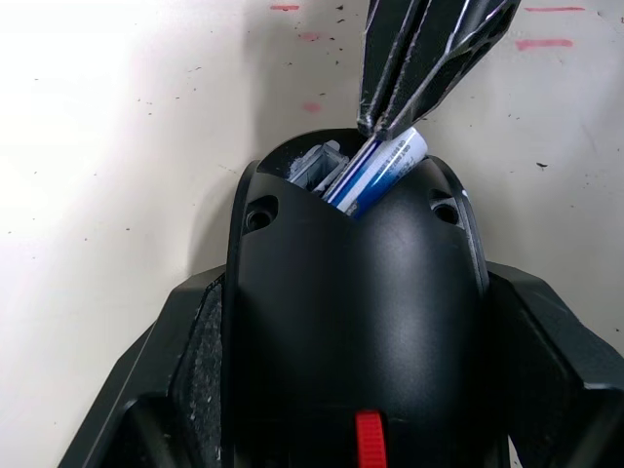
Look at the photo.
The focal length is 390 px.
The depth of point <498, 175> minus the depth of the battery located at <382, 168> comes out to 1.3 inches.
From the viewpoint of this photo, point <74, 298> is 4.0 inches away.
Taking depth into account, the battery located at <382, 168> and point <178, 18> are 4.6 inches apart.
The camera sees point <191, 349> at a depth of 2.4 inches.
